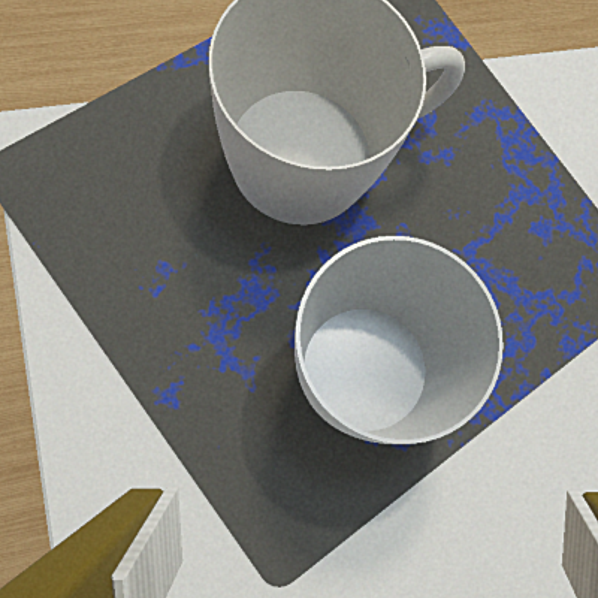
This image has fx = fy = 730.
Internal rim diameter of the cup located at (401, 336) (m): 0.082
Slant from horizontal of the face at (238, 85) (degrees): 82
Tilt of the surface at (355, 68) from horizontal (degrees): 83
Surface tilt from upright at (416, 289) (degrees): 8
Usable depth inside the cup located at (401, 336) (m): 0.081
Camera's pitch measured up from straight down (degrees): 16
